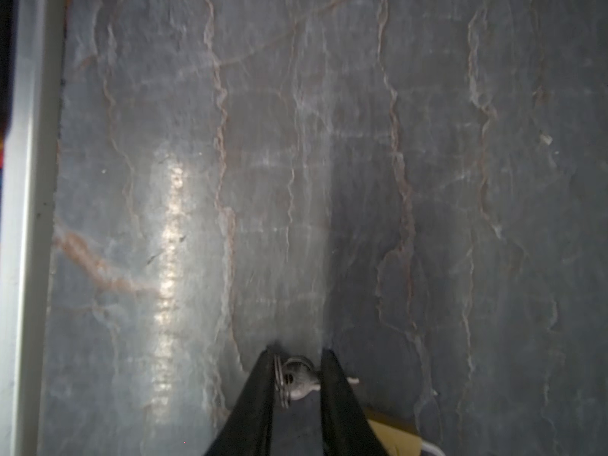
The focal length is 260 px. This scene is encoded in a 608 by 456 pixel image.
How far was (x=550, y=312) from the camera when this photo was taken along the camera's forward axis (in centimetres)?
11.5

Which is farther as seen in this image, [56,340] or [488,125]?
[488,125]

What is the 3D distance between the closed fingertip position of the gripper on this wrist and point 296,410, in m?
0.019

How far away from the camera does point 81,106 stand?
8.8 cm

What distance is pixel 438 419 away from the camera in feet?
0.358

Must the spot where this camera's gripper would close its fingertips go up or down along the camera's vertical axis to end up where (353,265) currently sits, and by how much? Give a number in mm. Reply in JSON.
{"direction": "up", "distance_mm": 34}

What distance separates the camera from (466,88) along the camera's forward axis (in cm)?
10.8

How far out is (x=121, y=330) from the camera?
0.091 meters

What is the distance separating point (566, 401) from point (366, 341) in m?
0.095

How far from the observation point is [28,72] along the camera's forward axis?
84 mm

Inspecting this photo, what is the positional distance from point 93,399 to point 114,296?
3.5 cm

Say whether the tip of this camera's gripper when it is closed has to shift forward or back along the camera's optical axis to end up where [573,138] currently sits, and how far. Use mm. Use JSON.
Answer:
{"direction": "forward", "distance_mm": 19}

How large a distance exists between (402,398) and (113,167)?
0.139 meters

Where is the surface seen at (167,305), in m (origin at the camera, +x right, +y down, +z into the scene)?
(-0.050, 0.026, 0.093)

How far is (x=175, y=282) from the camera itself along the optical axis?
0.094 m

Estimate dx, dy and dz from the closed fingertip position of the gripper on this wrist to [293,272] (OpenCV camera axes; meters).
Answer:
(0.000, -0.032, 0.004)

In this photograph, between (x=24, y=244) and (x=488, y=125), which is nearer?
(x=24, y=244)

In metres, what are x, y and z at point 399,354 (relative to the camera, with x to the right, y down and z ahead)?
(0.039, 0.048, 0.106)

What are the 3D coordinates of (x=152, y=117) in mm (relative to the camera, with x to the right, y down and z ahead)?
(-56, -38, 91)

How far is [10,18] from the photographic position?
8.3cm

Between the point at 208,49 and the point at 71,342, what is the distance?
0.365 feet

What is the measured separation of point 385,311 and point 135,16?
0.141 metres

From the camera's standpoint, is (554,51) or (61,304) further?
(554,51)

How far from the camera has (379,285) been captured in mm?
104

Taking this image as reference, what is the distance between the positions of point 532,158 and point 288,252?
0.366 ft
